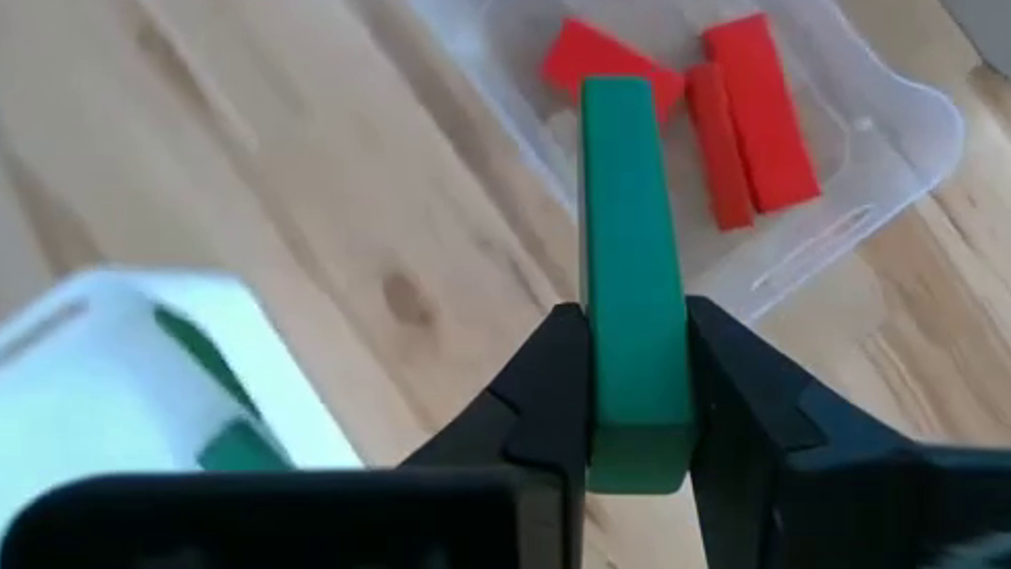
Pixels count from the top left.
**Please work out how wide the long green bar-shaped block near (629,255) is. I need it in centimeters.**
about 1.4 cm

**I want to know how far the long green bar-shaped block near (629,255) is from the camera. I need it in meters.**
about 0.102 m

